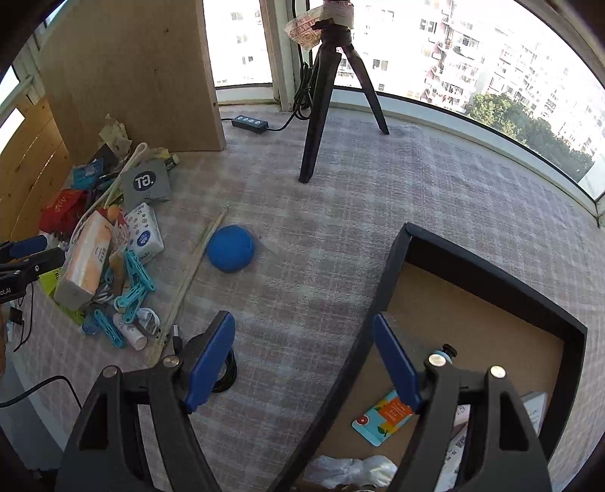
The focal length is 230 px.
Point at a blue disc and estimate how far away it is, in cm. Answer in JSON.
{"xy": [231, 248], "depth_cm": 22.7}
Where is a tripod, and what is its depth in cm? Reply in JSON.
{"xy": [325, 95], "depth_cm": 20.2}
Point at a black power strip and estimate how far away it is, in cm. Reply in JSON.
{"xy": [250, 123], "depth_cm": 31.4}
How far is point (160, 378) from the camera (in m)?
0.06
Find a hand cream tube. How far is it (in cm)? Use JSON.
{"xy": [382, 420], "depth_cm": 15.7}
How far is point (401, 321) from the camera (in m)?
0.20
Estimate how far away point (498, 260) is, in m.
0.22
